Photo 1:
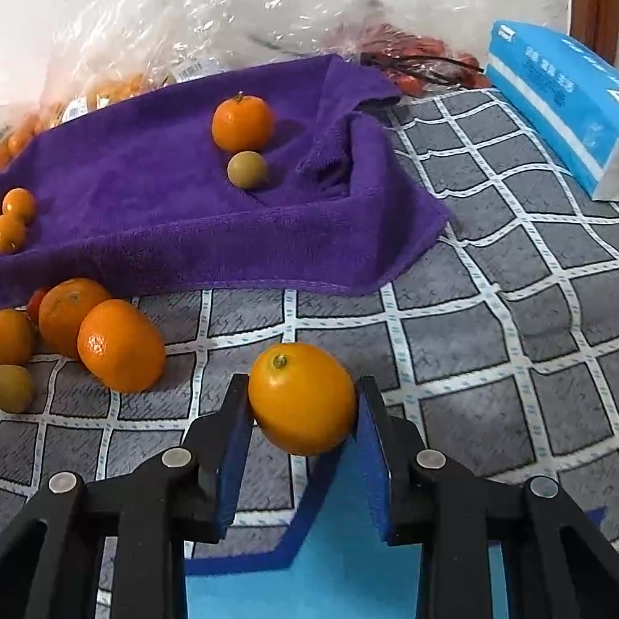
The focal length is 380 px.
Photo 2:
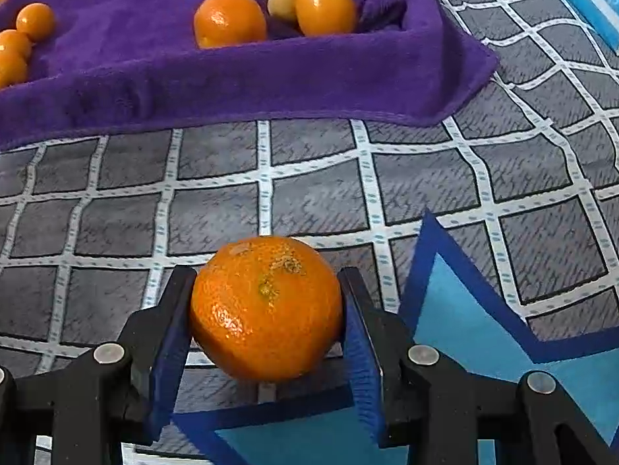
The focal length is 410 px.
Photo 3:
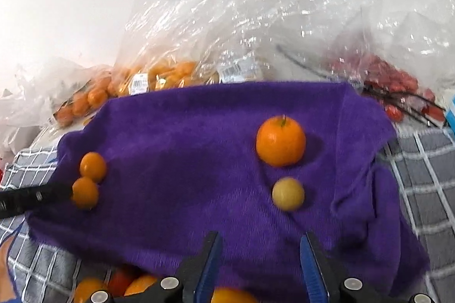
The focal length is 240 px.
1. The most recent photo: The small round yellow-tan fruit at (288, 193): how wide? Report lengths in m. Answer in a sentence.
A grasp on the small round yellow-tan fruit at (288, 193) requires a jaw opening of about 0.024 m.
